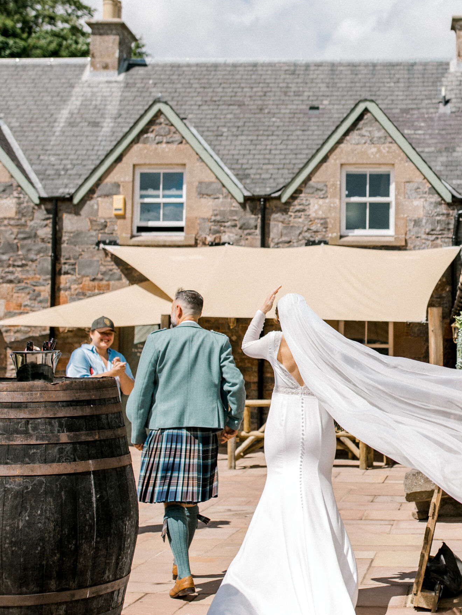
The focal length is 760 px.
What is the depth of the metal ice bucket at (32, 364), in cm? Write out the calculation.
Opposite edges: (10, 356), (60, 356)
Actual span ~ 22.7 cm
Apparent span = 60 - 10 = 50 px
Depth = focal length * actual span / apparent span = 760 * 22.7 / 50 = 345.0 cm
